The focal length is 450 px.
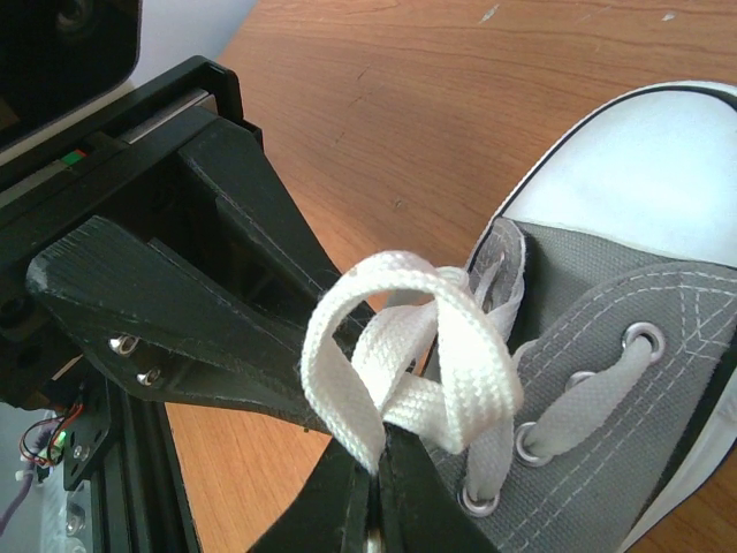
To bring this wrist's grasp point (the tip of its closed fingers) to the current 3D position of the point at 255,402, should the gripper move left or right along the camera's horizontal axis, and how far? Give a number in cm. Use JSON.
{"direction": "left", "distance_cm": 3.1}

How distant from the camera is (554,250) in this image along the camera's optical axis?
0.122 metres

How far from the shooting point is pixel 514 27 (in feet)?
0.773

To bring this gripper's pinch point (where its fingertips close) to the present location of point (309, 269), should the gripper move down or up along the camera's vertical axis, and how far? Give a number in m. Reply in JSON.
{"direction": "up", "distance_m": 0.035}

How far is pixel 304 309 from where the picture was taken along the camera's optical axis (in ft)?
0.372

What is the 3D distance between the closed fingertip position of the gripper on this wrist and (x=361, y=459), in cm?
2.3

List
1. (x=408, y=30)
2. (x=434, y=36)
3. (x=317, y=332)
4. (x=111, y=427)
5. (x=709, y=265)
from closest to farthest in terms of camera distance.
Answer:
1. (x=317, y=332)
2. (x=709, y=265)
3. (x=434, y=36)
4. (x=408, y=30)
5. (x=111, y=427)

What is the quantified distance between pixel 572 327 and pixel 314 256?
0.204 feet

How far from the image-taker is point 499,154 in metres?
0.207

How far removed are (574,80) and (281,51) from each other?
0.327m

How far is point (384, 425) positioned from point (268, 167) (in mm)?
71

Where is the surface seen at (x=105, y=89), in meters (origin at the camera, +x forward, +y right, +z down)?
(0.101, -0.060, -0.042)

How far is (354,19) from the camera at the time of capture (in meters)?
0.363

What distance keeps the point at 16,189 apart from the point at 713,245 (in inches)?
6.07

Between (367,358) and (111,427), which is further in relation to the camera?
(111,427)

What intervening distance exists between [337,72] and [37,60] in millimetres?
292

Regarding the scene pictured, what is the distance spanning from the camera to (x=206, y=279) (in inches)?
3.91

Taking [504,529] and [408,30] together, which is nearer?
[504,529]

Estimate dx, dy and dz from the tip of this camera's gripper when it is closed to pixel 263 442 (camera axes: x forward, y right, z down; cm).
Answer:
(13.4, -5.5, 5.1)

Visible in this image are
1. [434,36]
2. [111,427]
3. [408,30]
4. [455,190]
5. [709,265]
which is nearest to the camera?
[709,265]

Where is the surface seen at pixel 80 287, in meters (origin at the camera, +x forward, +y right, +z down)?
(0.087, -0.057, 0.002)

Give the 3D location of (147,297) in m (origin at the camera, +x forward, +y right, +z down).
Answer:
(0.092, -0.045, 0.005)

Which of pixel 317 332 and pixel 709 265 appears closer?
pixel 317 332

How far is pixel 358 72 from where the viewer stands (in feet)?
1.058

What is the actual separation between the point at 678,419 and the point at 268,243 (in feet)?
0.331

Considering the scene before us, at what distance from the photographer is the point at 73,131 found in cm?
10.7

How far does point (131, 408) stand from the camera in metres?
0.338
